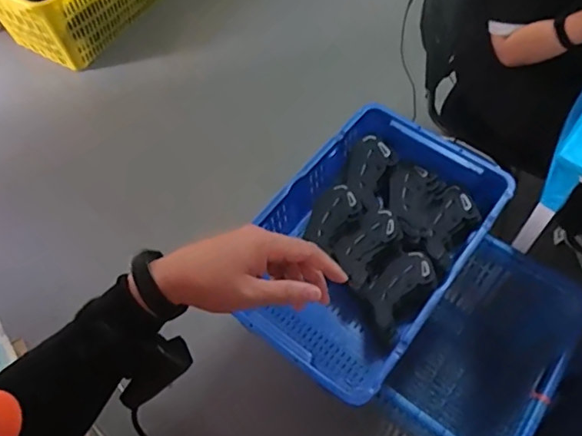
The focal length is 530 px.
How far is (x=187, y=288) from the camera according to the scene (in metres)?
0.452

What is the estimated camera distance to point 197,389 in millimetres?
1679

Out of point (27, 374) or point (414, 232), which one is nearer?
point (27, 374)

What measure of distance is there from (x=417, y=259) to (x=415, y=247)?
1.26 inches

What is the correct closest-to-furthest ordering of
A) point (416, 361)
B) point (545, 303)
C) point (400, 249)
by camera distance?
point (400, 249), point (545, 303), point (416, 361)

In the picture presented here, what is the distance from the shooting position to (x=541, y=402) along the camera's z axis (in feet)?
3.939

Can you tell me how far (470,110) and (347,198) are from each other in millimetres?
503

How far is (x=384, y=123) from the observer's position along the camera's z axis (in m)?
1.416

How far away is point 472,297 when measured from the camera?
1595mm

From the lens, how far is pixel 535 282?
1413 mm

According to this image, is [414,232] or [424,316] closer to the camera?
[424,316]

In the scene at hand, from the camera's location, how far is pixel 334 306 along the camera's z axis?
4.144 feet

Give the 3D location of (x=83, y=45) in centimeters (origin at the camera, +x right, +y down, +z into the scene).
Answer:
(-92.7, -77.2, 236.1)

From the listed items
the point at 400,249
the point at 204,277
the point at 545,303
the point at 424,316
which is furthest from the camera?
the point at 545,303

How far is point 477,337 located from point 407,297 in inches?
20.25

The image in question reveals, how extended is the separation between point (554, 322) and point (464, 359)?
30.7cm

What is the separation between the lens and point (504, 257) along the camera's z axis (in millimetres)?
1417

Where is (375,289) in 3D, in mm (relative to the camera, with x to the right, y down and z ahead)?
(197, 166, 1230)

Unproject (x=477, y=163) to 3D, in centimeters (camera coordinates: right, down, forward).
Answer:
(46.4, -13.7, 130.4)

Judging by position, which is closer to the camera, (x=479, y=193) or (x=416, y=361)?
(x=479, y=193)

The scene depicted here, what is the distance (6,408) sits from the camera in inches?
14.70

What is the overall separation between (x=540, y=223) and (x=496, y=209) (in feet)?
0.386

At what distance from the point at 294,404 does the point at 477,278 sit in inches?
27.15
